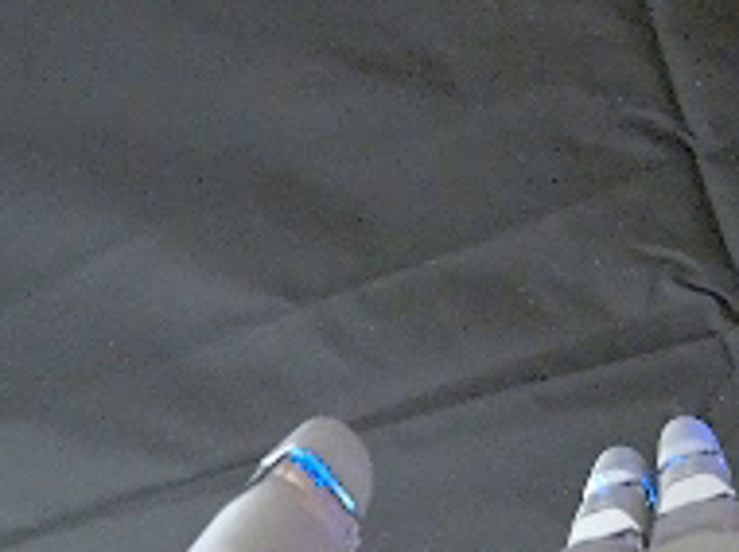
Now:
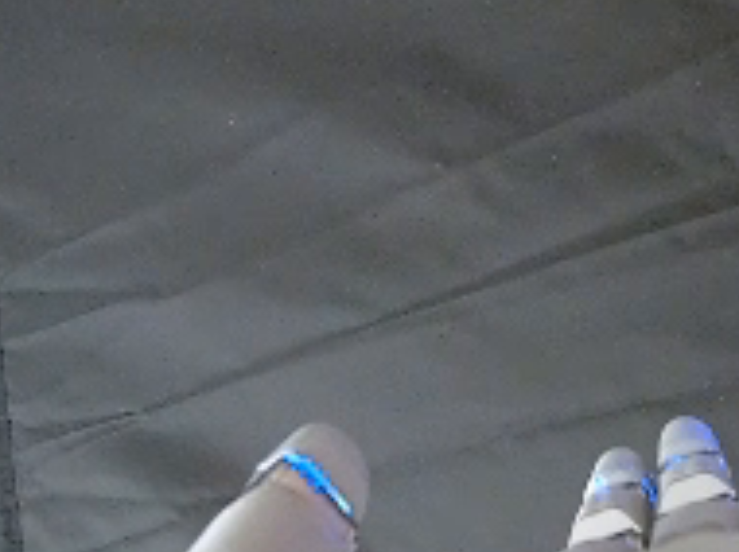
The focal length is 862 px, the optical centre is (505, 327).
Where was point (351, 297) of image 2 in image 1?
[171, 445]
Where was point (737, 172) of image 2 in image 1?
[611, 325]
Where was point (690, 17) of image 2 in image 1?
[564, 155]
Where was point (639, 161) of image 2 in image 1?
[506, 306]
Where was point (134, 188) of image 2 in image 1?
out of view
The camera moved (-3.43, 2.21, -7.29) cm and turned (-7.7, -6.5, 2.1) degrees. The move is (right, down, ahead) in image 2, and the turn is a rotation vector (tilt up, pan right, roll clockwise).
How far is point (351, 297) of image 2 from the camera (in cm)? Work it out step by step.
In image 1: (171, 445)
Lens distortion: small, but non-square pixels can throw off triangulation
Depth by eye ~ 66.8 cm
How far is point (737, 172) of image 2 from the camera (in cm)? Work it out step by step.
In image 1: (611, 325)
Lens distortion: small, but non-square pixels can throw off triangulation
Depth by eye ~ 57.5 cm
